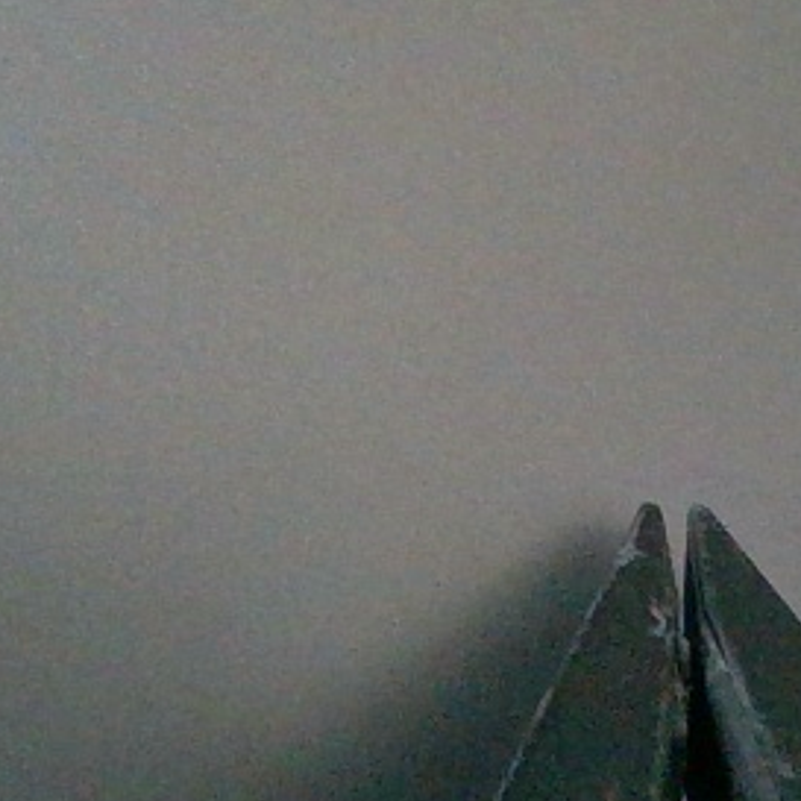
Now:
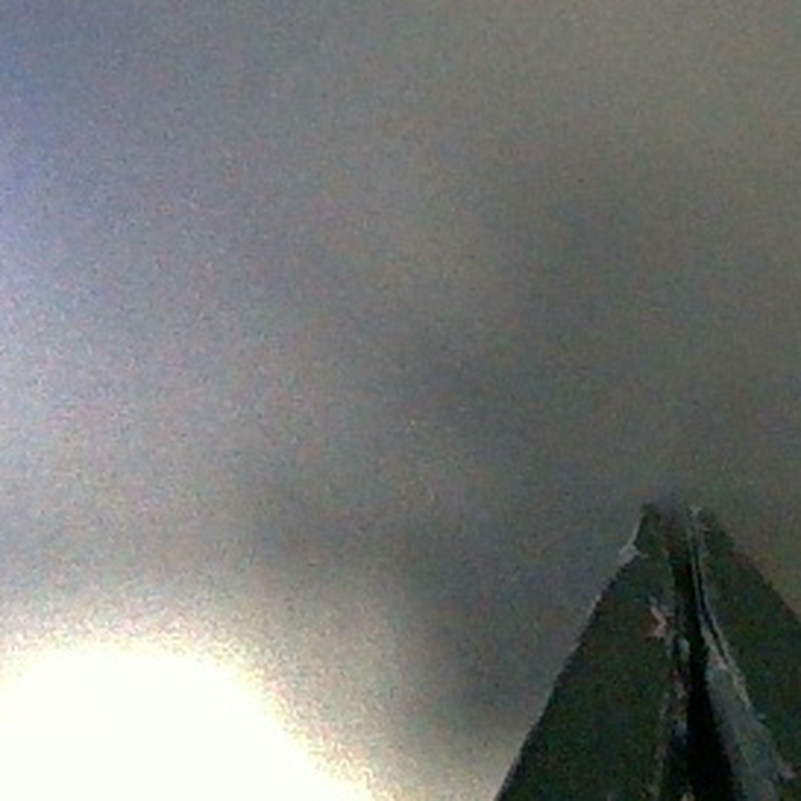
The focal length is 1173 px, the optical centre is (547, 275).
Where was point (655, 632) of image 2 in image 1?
on the gripper
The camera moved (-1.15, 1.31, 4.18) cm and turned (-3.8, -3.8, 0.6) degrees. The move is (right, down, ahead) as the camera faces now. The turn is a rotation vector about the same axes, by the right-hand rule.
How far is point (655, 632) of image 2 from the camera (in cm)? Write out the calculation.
Same point in image 1: it moves with the camera, so can't triangulate
Depth ~ 8.1 cm
